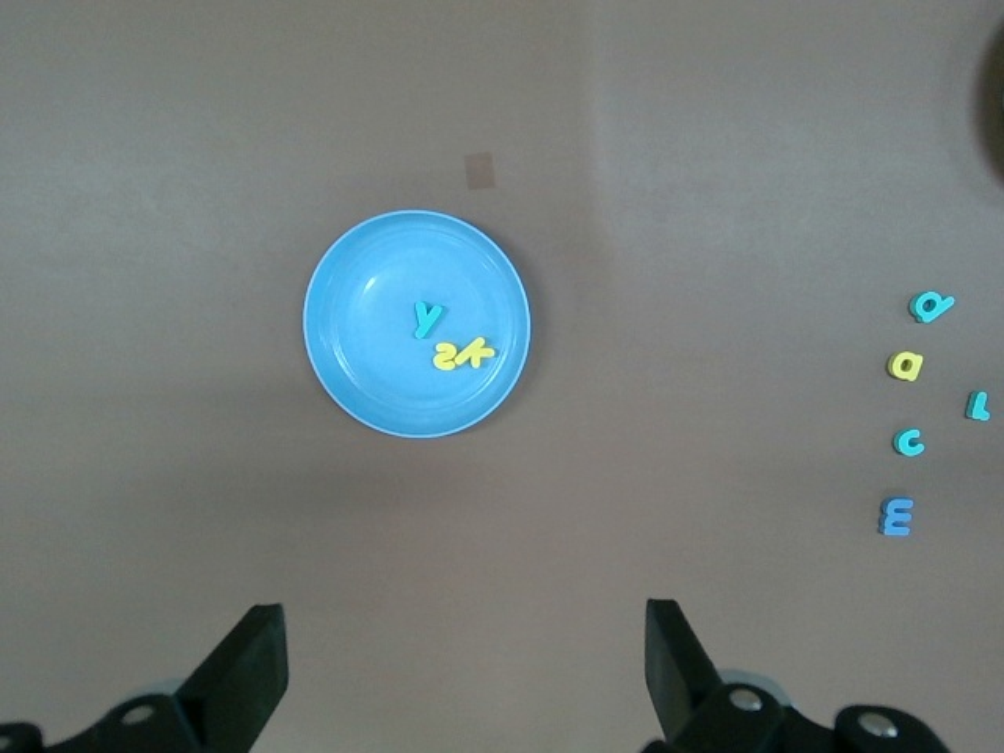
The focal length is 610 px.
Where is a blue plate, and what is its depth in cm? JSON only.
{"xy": [361, 377], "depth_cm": 55.2}
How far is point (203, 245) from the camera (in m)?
0.542
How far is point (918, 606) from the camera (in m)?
0.585
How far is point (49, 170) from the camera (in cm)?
53.4
